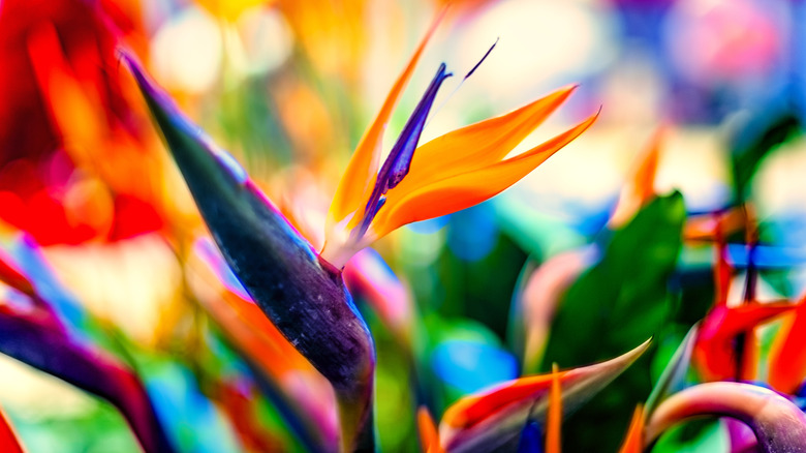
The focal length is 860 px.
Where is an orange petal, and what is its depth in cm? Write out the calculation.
Pixel: (467, 185)
Edge pixels: (372, 227), (597, 115)
Span in the image = sqrt((597 - 372)**2 + (227 - 115)**2) = 251 px
True span ~ 9.0 cm
Distance from the camera = focal length * true span / span in the image = 860 * 9.0 / 251 = 30.8 cm
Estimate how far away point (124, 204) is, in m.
0.348
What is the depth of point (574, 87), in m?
0.358
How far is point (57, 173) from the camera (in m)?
0.348
